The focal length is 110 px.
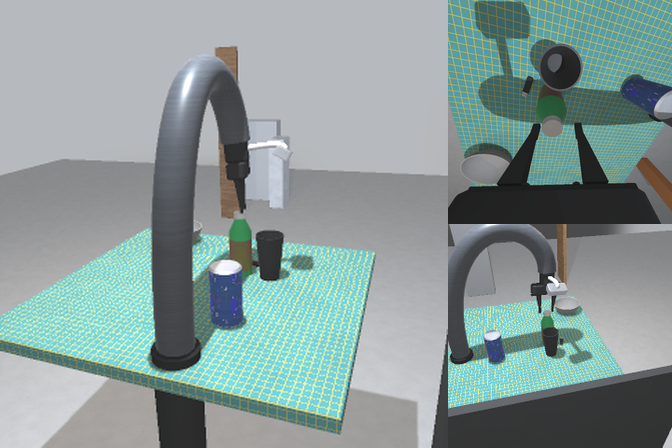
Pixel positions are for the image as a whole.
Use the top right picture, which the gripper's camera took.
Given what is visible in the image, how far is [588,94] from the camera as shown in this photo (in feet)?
1.02

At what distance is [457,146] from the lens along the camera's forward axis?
1.18 meters

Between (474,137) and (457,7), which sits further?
(474,137)

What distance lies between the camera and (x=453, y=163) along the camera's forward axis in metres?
1.27

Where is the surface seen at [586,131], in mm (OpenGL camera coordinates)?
(94, -66, -373)

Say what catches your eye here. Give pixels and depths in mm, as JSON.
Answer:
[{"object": "bowl", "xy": [485, 166], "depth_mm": 391}, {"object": "bottle", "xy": [551, 111], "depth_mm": 173}, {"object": "cup", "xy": [560, 67], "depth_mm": 269}, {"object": "USB stick", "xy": [527, 86], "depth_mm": 279}, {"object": "can", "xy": [654, 97], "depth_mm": 211}]

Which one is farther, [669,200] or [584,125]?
[669,200]

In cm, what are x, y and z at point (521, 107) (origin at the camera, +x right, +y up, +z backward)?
(-10.2, 1.1, -31.4)

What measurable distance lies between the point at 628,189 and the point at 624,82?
306mm

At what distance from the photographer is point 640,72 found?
0.29 metres

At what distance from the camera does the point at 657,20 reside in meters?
0.24

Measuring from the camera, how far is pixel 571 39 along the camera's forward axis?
0.25 metres

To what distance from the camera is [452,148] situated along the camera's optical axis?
3.874 feet

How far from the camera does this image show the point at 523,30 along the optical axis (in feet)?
0.77

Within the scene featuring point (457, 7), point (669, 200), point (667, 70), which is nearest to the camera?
point (457, 7)

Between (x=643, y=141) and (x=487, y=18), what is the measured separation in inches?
23.35

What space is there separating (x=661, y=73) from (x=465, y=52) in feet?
1.60

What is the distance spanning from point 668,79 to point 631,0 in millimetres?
235
